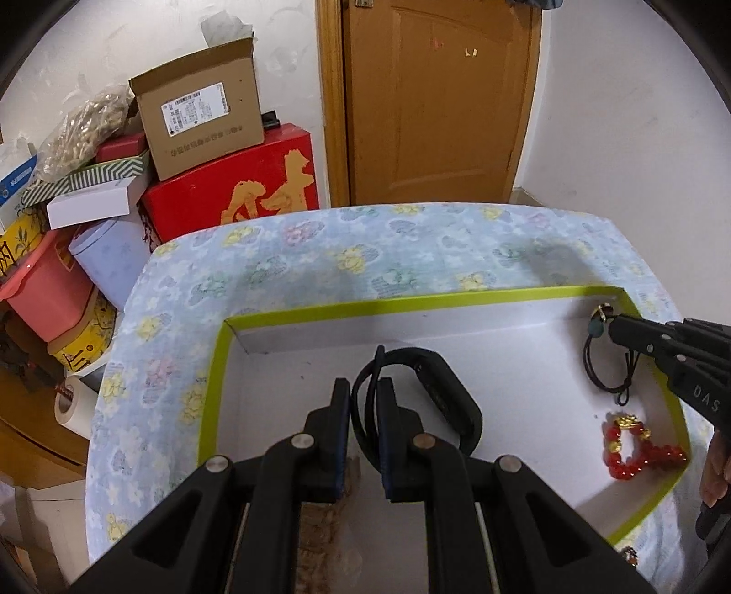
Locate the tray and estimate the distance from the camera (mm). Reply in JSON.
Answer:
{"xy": [411, 299], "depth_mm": 143}

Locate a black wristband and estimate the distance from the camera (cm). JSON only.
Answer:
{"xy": [439, 393], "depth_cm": 12.6}

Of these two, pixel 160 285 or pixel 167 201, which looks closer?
pixel 160 285

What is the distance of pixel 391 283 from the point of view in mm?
191

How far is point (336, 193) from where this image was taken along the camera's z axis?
83.4cm

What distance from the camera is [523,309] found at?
15.3 centimetres

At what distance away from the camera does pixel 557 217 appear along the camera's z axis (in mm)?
259

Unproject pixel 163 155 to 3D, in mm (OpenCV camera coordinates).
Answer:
(-397, -318, 391)

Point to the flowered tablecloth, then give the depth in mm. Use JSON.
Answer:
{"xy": [366, 256], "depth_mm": 210}

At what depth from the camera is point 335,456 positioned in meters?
0.075

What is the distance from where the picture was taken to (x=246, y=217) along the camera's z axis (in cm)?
59.4

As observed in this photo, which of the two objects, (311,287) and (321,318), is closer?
(321,318)

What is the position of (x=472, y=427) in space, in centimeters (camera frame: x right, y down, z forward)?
(5.1, 5.2, 11.4)

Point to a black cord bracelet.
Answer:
[603, 366]

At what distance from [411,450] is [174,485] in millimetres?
133

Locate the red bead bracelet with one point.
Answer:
(640, 450)

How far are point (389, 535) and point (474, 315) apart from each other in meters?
0.125

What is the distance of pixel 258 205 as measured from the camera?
589 millimetres

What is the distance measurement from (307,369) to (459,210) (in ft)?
0.688

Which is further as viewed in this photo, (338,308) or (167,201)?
(167,201)

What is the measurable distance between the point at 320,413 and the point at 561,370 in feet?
0.496

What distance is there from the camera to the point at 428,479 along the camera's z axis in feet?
0.214
